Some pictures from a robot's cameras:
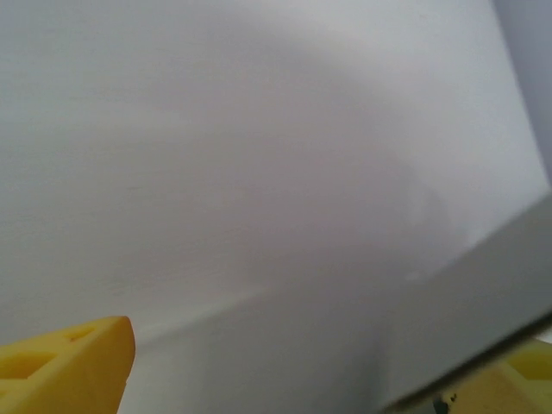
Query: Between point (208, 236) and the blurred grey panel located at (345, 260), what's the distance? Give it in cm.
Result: Straight line: 9.3 cm.
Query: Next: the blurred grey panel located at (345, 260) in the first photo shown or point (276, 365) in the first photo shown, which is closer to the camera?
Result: It looks like point (276, 365) in the first photo shown is nearer.
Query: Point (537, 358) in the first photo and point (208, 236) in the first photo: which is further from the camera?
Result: point (208, 236) in the first photo
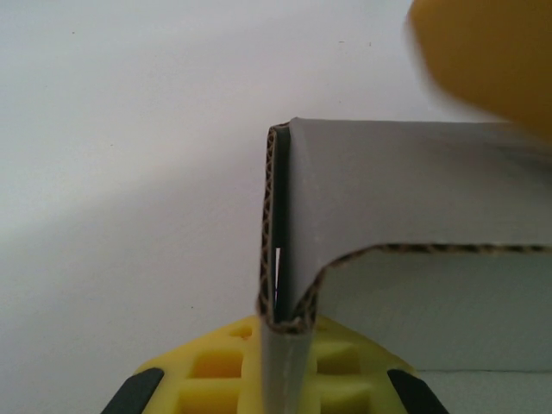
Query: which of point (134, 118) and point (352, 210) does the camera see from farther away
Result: Point (134, 118) is further away.
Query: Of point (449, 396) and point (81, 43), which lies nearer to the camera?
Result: Closer: point (449, 396)
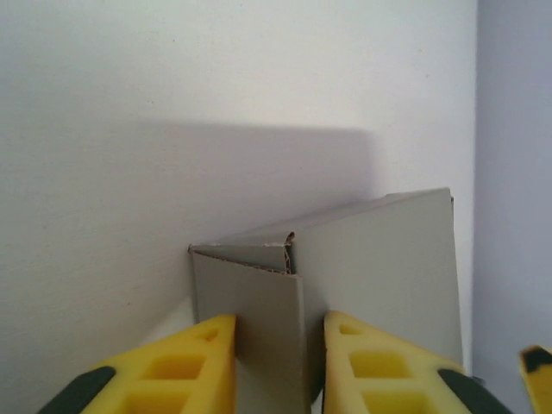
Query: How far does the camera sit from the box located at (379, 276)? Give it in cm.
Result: Depth: 11.9 cm.
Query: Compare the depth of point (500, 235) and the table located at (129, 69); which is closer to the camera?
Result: Pretty sure it's the table located at (129, 69).
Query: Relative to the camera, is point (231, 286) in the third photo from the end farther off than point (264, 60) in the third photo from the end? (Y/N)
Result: N
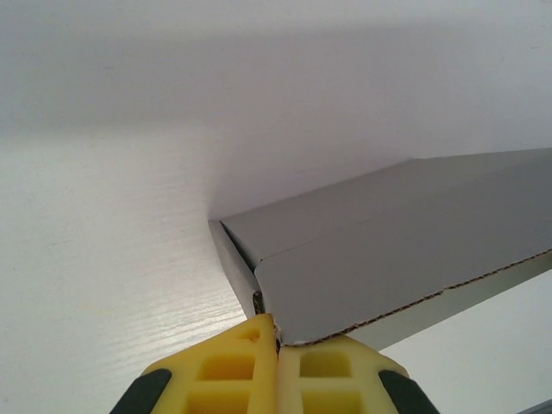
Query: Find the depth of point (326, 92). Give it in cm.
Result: The camera is 21.3 cm from point (326, 92).
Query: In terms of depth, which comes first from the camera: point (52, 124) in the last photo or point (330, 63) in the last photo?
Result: Point (52, 124) in the last photo is nearer the lens.
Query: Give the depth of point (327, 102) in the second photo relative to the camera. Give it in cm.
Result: Looks like 25.6 cm.
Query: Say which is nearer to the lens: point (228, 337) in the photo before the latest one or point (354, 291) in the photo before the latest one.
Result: Should be point (228, 337) in the photo before the latest one.
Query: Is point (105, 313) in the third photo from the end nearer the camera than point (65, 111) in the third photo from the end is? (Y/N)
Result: Y
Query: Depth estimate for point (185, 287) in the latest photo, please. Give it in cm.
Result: About 20.5 cm from the camera.
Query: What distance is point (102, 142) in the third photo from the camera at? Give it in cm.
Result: Its depth is about 8.5 cm.
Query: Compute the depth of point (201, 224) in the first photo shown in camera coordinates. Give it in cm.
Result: About 15.2 cm from the camera.
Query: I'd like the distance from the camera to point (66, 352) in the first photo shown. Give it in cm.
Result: 7.1 cm or so.
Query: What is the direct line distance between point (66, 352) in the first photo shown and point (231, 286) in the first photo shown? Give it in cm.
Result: About 8.8 cm, straight-line.
